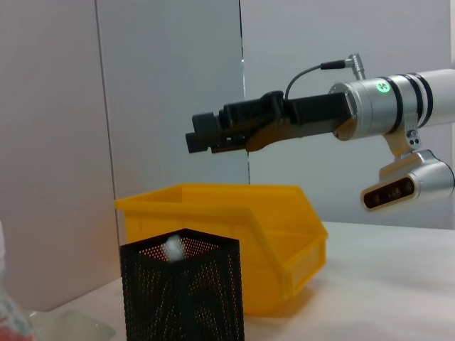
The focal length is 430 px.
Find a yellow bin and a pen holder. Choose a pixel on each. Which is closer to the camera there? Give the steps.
Yellow bin: pixel (275, 224), depth ≈ 56.0 cm
Pen holder: pixel (187, 298), depth ≈ 31.9 cm
Compare the depths: 31.9 < 56.0
Closer to the camera: pen holder
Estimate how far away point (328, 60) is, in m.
0.877
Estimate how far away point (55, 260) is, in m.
0.520
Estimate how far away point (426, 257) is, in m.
0.614
